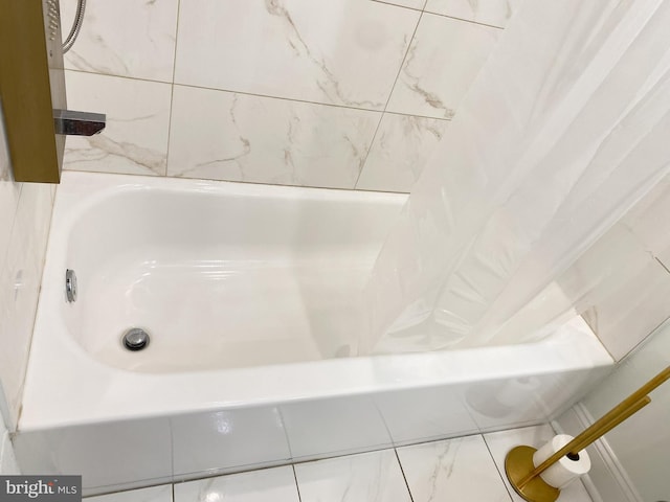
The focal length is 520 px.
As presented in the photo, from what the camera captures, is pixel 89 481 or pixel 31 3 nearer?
pixel 31 3

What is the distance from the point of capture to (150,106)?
132cm

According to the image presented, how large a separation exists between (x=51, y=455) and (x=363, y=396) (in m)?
0.64

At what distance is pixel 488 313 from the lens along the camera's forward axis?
4.01ft

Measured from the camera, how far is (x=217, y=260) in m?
1.70

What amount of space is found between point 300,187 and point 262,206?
14 cm

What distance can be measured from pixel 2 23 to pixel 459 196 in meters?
0.78

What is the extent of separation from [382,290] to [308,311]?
448mm

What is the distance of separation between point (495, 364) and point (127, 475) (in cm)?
94

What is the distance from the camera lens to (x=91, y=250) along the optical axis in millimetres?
1420

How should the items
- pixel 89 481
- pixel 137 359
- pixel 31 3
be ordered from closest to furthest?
1. pixel 31 3
2. pixel 89 481
3. pixel 137 359

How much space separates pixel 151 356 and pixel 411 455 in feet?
2.71

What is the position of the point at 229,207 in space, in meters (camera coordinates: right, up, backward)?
(-0.32, 0.13, -1.57)

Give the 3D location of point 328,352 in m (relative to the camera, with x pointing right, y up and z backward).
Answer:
(-0.02, -0.32, -1.60)

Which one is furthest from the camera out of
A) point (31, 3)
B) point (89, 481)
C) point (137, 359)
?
point (137, 359)

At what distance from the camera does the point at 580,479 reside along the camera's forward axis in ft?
5.46

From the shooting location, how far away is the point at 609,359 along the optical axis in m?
1.45

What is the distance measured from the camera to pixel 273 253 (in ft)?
5.74

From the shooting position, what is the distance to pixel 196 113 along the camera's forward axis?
4.49 feet

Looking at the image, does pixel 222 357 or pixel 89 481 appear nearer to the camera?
pixel 89 481

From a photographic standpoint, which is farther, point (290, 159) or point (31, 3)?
point (290, 159)

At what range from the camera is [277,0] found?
1.20m

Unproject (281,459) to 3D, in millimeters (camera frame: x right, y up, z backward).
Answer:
(-148, -572, -1422)
